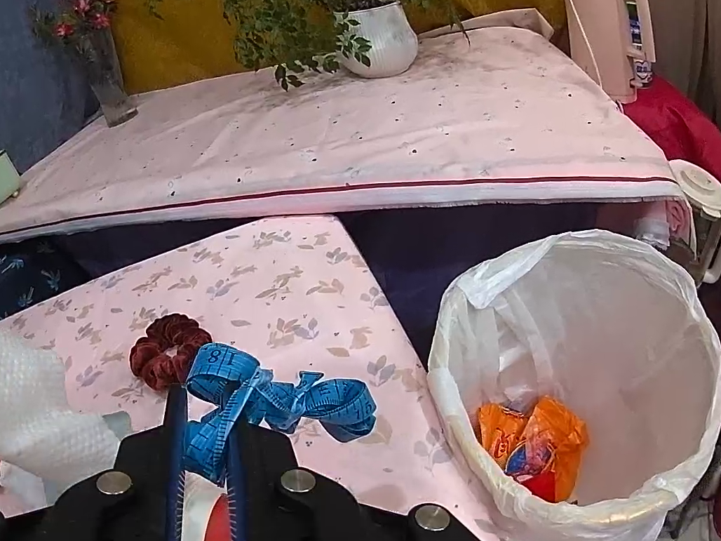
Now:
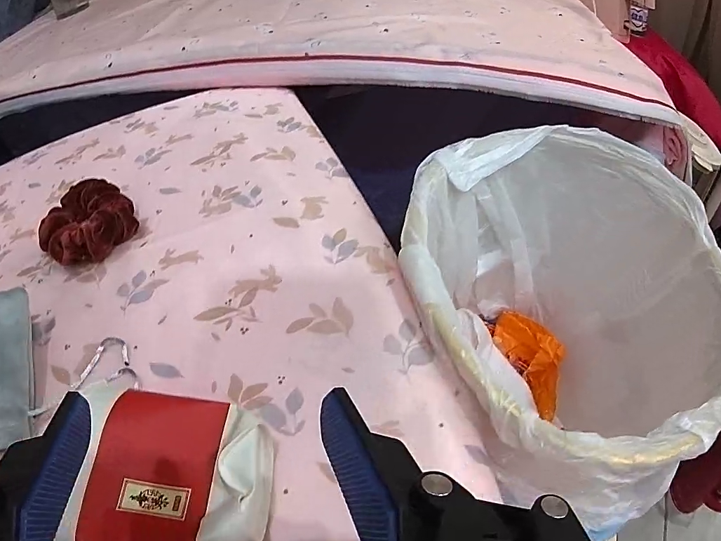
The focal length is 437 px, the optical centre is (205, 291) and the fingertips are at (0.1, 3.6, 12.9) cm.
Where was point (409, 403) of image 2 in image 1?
[432, 491]
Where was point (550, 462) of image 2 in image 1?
[539, 528]
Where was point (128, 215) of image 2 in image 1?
[208, 347]
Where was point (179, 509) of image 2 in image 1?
out of view
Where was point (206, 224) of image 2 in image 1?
[274, 354]
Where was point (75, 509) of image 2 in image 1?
out of view
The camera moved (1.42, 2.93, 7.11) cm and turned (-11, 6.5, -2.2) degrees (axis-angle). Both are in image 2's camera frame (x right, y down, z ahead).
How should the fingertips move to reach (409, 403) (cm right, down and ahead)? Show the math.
Match in image 1: (432, 491)
Lens distortion: too large to triangulate
Depth by eye ≈ 17.5 cm
Right of the camera ≈ 9.1 cm
Down from the camera ≈ 5.0 cm
Offset = (right, down, depth) - fingertips = (9.1, 5.0, 17.5) - (0.1, 3.6, 12.9) = (9.0, 1.4, 4.6) cm
Between the fingers? no
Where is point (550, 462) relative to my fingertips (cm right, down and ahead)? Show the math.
Match in image 1: (539, 528)
Lens distortion: too large to triangulate
Depth by eye ≈ 12.7 cm
Right of the camera ≈ 14.3 cm
Down from the camera ≈ 7.1 cm
Offset = (right, down, depth) - fingertips = (14.3, 7.1, 12.7) - (0.1, 3.6, 12.9) = (14.2, 3.5, -0.2) cm
Between the fingers? no
